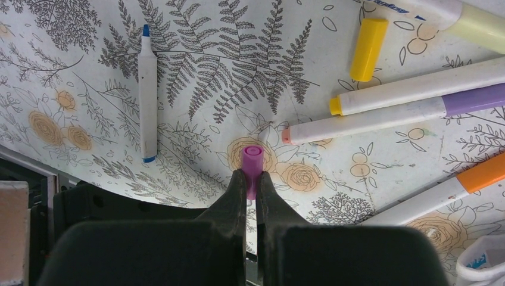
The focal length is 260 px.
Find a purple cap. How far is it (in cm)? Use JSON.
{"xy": [477, 99], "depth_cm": 12.9}
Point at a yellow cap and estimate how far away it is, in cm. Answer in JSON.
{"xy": [374, 26], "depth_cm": 12.7}
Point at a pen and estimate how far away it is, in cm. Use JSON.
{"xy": [147, 59], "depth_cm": 17.4}
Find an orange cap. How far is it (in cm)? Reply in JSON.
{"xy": [486, 173], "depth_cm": 14.8}
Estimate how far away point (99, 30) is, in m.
0.182
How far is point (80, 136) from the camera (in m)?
0.247
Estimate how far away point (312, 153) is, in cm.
18.3
